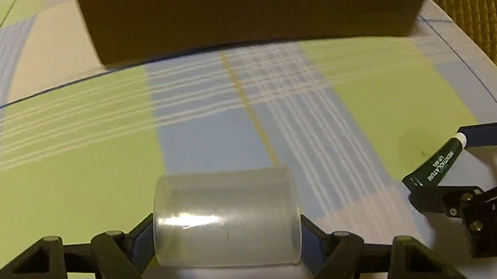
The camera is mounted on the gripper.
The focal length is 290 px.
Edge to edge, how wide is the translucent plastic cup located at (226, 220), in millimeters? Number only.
50
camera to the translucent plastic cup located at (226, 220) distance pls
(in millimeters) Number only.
134
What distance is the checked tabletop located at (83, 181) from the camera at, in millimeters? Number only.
182
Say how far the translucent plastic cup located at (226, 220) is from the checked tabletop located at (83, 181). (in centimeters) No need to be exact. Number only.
11
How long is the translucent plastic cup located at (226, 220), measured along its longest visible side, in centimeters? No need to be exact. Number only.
7
